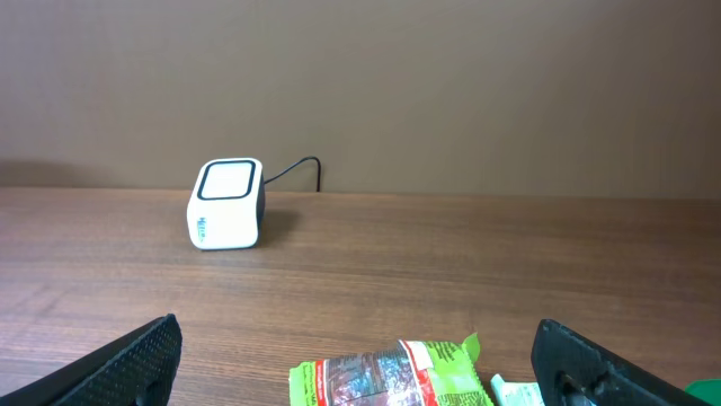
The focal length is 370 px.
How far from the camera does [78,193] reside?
2.206 feet

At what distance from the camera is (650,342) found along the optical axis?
0.32 m

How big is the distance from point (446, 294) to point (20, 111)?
31.06 inches

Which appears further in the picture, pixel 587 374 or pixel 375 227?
pixel 375 227

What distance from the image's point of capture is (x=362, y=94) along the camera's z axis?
0.56m

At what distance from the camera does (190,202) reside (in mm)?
470

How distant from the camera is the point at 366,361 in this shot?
25.4 cm

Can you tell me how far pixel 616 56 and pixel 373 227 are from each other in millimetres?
412

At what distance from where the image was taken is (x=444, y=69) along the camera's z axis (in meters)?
0.54

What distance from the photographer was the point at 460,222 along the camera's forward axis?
530 millimetres

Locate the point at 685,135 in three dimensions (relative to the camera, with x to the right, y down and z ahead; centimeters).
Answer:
(48.7, -9.8, 53.6)

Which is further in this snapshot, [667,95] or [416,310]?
[667,95]

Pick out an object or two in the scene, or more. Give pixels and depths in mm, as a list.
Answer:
- plain wall (451, 90): 547 mm

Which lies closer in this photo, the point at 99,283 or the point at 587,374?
the point at 587,374

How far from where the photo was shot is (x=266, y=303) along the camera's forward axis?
385 mm

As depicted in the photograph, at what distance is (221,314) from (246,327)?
0.04 metres

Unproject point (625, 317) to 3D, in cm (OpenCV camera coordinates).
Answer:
(26.0, 11.1, 35.0)

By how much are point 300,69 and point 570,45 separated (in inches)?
15.25
